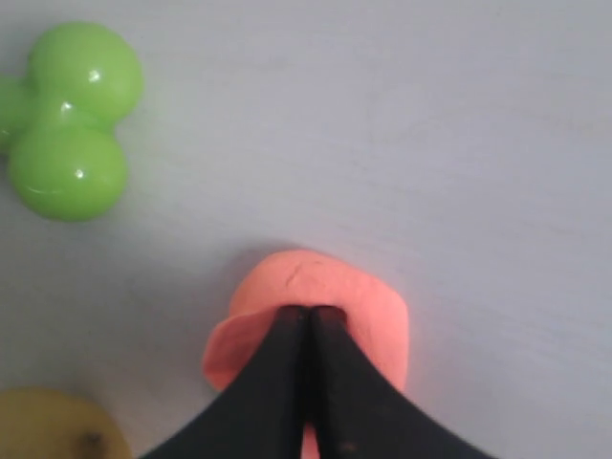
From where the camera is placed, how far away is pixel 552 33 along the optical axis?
4.85 inches

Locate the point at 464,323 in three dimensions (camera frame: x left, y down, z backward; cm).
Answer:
(-4.2, 2.9, -12.5)

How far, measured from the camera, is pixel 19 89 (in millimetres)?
137

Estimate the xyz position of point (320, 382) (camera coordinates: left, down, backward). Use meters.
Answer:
(-0.003, 0.033, -0.091)

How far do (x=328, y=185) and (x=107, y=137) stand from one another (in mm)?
67

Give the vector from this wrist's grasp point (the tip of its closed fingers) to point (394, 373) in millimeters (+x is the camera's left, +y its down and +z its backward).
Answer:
(-22, 8, -2)

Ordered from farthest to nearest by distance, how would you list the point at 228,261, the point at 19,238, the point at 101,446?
1. the point at 19,238
2. the point at 228,261
3. the point at 101,446

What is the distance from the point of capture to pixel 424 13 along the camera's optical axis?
13.2cm

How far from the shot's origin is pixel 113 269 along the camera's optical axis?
0.503 ft

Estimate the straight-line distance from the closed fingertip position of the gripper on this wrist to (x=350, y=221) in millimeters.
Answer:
36

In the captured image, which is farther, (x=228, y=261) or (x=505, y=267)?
(x=228, y=261)

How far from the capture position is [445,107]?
129mm

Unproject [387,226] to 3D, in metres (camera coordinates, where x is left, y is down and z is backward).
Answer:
(-0.023, 0.004, -0.131)

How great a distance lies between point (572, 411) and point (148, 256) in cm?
12.5

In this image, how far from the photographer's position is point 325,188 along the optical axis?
0.14 m

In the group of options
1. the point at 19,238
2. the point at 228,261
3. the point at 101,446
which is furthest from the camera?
the point at 19,238

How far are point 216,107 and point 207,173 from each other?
0.068 feet

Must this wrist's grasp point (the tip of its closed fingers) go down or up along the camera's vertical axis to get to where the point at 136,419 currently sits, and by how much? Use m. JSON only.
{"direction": "down", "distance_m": 0.031}

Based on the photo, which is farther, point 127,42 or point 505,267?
point 127,42

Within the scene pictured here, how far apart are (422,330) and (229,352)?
2.01 inches

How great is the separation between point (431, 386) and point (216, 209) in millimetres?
79

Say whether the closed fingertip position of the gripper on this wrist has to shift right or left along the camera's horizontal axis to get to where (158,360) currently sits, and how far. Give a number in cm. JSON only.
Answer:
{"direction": "left", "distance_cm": 4.7}

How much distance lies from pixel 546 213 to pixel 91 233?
136 millimetres

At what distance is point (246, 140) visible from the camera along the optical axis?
14.3 cm

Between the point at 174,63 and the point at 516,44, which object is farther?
the point at 174,63

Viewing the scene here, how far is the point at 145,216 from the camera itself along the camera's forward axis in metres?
0.15

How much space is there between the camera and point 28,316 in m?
0.16
